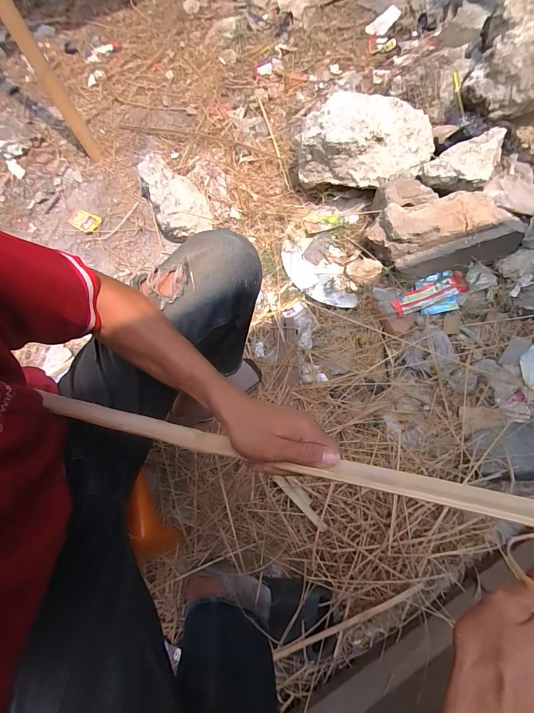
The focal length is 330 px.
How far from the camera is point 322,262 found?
0.960 meters

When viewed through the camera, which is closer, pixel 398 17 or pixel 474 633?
pixel 474 633

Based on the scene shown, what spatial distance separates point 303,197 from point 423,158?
34.4 cm

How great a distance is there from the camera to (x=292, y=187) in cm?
104.4

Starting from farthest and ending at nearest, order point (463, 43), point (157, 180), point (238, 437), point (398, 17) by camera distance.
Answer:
point (398, 17), point (463, 43), point (157, 180), point (238, 437)

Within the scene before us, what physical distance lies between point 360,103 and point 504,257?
1.797 ft

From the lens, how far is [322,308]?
2.960 ft

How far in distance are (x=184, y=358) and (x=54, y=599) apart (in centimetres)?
36.4

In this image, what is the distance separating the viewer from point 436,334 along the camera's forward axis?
2.780 feet

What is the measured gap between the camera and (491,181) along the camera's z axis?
931mm

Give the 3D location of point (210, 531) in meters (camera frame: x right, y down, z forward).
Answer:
(-0.125, 0.384, 0.722)

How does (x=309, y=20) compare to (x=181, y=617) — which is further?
(x=309, y=20)

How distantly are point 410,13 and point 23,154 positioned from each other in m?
1.463

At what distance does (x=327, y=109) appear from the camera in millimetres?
840

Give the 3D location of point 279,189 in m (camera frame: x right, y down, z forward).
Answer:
(0.039, -0.536, 1.054)

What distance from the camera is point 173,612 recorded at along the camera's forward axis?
675mm

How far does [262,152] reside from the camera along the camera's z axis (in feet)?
3.522

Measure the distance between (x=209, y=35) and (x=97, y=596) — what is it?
5.597ft

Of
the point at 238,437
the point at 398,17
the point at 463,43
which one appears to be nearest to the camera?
the point at 238,437

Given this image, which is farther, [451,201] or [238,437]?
[451,201]

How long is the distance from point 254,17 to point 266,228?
0.940 m

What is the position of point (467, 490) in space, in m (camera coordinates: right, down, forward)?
(0.173, 0.116, 0.284)

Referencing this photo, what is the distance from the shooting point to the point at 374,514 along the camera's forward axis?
69.3 cm
